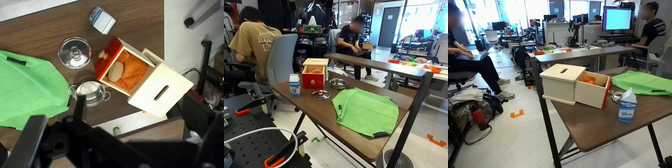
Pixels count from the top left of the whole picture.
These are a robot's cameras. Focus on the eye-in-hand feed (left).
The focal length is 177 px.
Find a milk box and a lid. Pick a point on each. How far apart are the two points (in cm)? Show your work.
Milk box: pixel (102, 21), depth ≈ 40.1 cm
Lid: pixel (75, 53), depth ≈ 50.4 cm
Offset across the image ≈ 9.7 cm
Depth offset = 50.4 - 40.1 = 10.3 cm
Distance = √(offset across the image² + depth offset²) = √(9.7² + 10.3²) = 14.1 cm
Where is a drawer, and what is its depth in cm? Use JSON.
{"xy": [102, 66], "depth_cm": 47.3}
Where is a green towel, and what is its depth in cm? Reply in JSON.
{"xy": [11, 86], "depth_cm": 51.3}
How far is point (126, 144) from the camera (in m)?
0.086
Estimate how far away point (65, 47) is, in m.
0.489
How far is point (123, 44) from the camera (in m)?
0.451
